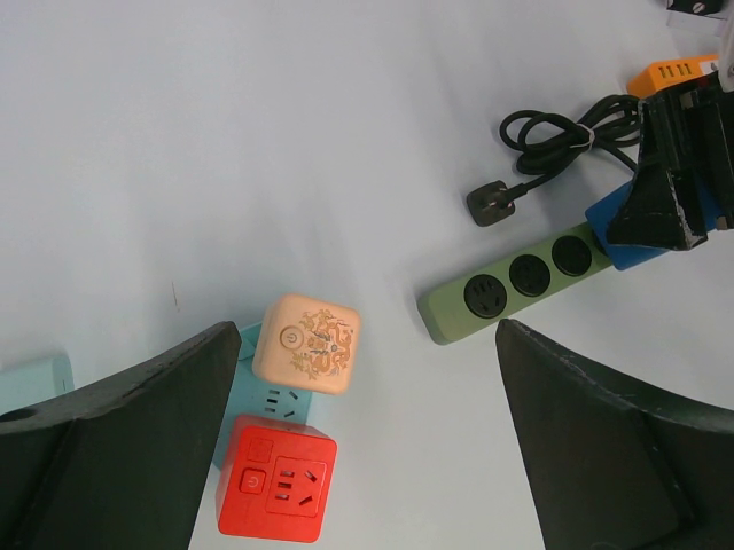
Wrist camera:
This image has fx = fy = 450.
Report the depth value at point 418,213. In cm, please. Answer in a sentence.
Point 418,213 has a depth from the camera of 40.4 cm.
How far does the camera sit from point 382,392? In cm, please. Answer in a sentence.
The camera sees point 382,392 at a depth of 36.5 cm.
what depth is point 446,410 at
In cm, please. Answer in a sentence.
Seen from the camera, point 446,410 lies at a depth of 37.0 cm.
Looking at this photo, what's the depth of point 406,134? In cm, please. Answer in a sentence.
The depth of point 406,134 is 41.9 cm.
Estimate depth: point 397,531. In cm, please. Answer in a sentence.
From the lens, point 397,531 is about 34.4 cm away.
